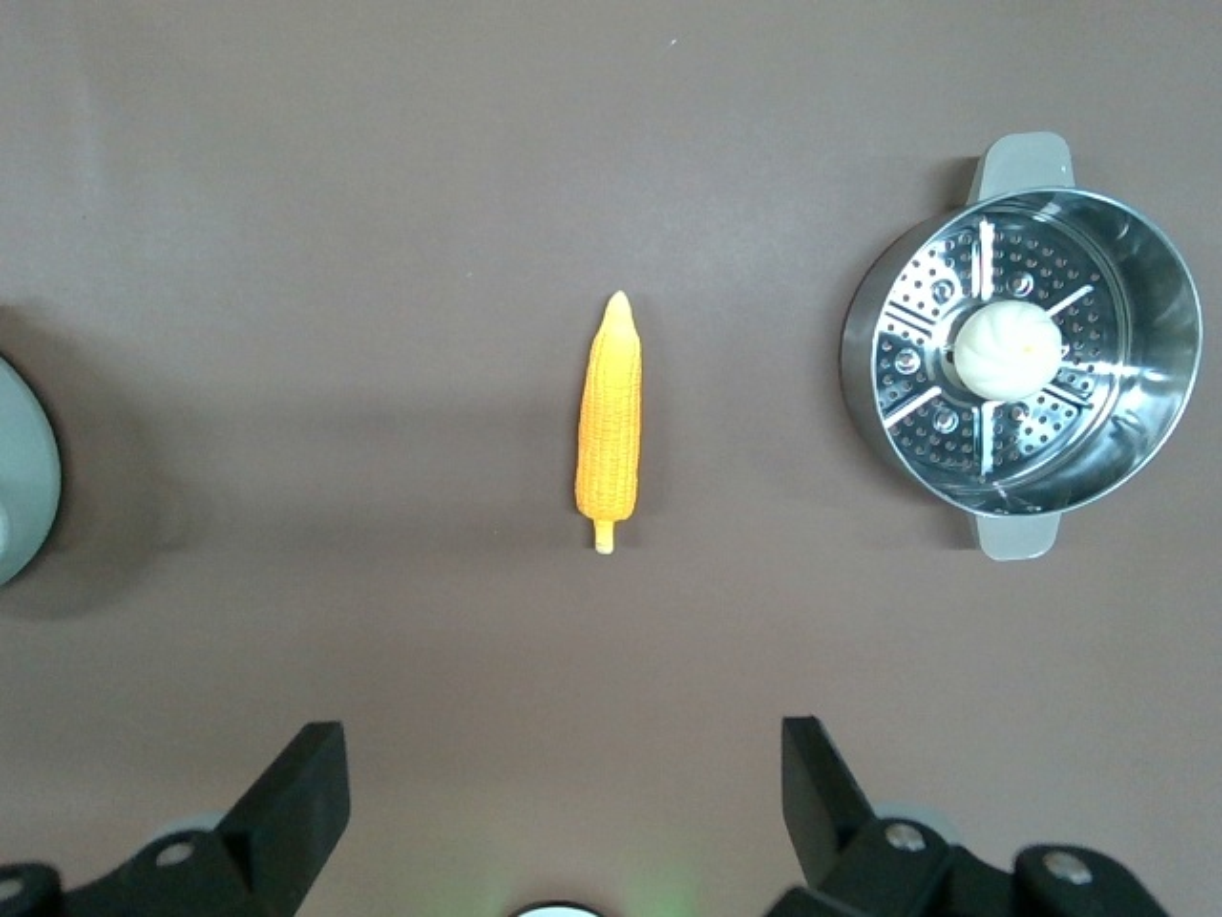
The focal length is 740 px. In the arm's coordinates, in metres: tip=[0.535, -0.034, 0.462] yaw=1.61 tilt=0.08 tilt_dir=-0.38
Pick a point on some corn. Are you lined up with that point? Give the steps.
Corn: at (611, 451)
Going straight down, the gripper lands at: (613, 436)
Error right in the picture ≈ -0.001 m
Error up in the picture ≈ -0.012 m
Picture right, in the arm's axes = (cos(yaw), sin(yaw)) = (cos(1.61), sin(1.61)) = (-0.039, 0.999)
Picture up, in the arm's axes = (-sin(yaw), cos(yaw)) = (-0.999, -0.039)
Move = error right × picture right + error up × picture up = -0.001 × (-0.039, 0.999) + (-0.012) × (-0.999, -0.039) = (0.012, -0.001) m
Goal = tip + move = (0.535, -0.034) + (0.012, -0.001) = (0.547, -0.035) m
Length of the move = √(0.012² + (-0.001)²) = 0.012 m
Lined up (within 0.02 m)? 0.012 < 0.02, so yes
